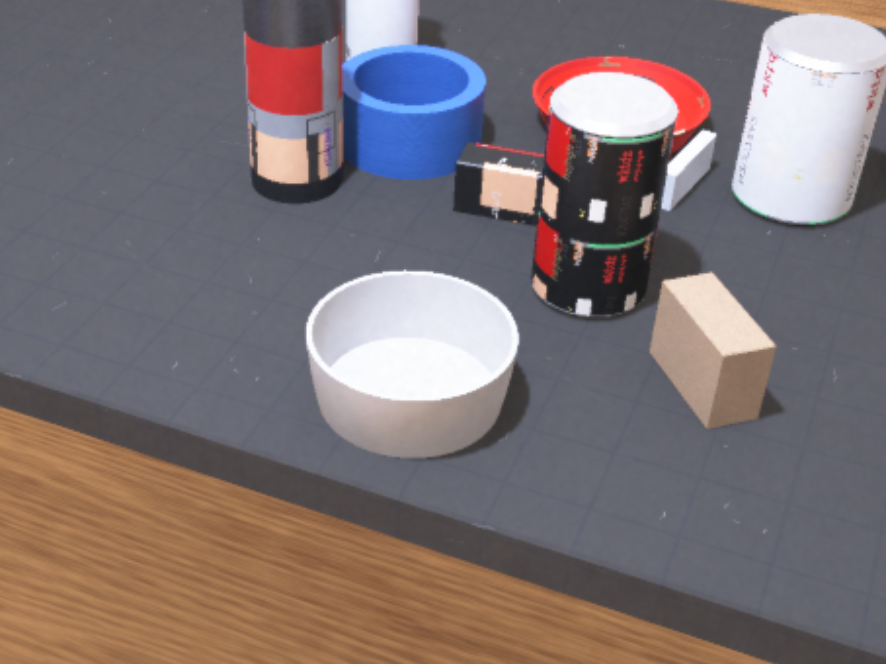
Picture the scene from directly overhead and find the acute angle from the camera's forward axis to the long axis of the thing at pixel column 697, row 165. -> 30 degrees
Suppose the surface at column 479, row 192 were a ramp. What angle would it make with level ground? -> 90 degrees
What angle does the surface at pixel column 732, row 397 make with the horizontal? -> 90 degrees
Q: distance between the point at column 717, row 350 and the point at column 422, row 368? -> 0.153m
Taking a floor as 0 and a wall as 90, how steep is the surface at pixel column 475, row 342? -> 80 degrees
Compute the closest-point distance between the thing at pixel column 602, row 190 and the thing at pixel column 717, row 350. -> 0.032m
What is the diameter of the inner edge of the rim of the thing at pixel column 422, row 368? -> 0.101m
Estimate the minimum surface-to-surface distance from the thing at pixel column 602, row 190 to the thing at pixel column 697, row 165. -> 0.070m
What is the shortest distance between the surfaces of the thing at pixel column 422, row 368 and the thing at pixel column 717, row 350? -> 0.083m
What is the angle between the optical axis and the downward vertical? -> 52 degrees
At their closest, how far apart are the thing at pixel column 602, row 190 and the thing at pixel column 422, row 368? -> 0.057m
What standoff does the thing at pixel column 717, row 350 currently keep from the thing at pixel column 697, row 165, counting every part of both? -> 0.134m
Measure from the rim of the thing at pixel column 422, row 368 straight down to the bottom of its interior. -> 0.039m
